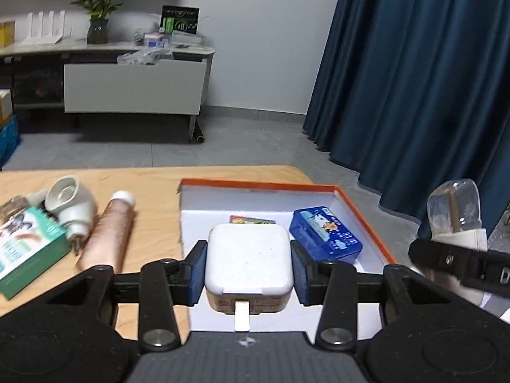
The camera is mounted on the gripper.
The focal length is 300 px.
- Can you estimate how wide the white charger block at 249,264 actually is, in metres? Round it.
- 0.04 metres
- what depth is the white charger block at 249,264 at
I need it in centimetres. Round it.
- 13 centimetres
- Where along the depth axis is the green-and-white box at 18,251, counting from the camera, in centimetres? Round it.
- 23 centimetres
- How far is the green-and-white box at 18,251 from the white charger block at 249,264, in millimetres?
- 251 millimetres
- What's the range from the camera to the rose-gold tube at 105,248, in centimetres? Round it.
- 28 centimetres
